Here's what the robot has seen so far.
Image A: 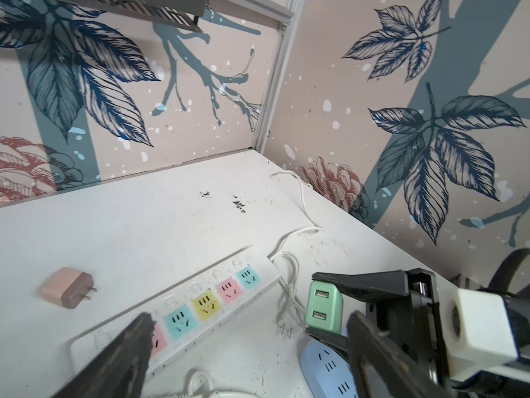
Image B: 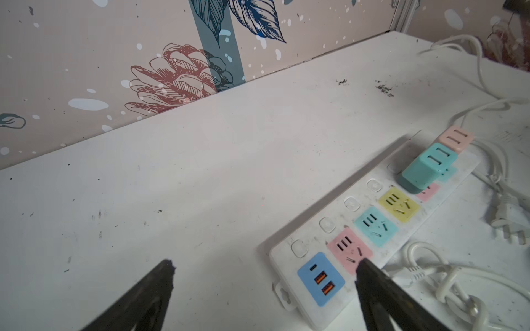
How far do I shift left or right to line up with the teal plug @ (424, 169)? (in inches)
right 7
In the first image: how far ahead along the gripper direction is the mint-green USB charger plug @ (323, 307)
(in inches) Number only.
3
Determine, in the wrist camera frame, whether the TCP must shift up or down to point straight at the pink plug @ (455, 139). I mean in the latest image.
up
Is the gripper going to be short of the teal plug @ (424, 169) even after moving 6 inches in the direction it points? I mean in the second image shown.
no
